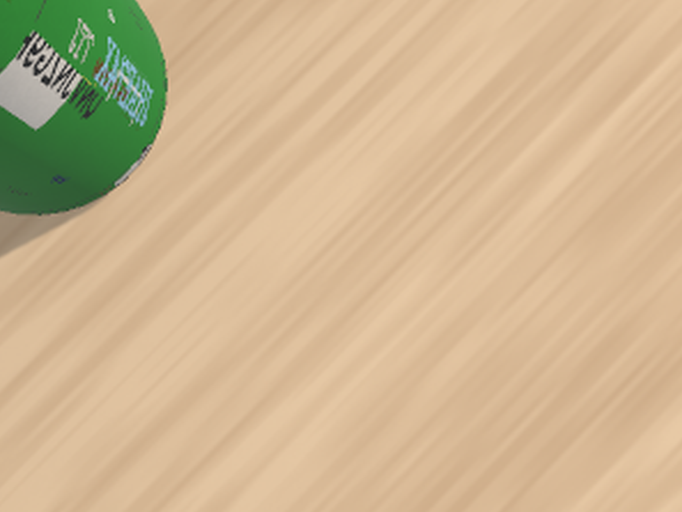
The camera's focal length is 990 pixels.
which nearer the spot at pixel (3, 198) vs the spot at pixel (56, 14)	The spot at pixel (56, 14)
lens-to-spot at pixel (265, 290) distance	20.5 cm
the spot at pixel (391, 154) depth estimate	20.7 cm
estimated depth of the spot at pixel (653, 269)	20.3 cm
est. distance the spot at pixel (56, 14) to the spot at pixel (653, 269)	12.8 cm
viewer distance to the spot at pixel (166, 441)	20.3 cm
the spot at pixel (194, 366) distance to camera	20.4 cm
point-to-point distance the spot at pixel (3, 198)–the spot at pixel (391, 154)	7.7 cm
